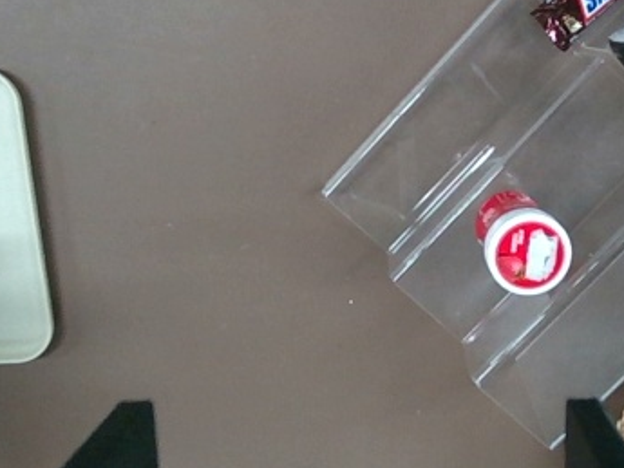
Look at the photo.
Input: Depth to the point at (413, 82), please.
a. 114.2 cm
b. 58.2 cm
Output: b
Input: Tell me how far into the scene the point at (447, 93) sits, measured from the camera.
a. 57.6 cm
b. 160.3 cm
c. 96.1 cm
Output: a
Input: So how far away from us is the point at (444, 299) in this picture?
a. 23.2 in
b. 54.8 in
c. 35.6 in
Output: a
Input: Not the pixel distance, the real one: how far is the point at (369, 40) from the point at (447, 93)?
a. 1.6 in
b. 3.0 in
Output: b
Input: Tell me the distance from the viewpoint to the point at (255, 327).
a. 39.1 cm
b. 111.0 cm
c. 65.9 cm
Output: c
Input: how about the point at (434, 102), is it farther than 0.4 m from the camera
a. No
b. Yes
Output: b
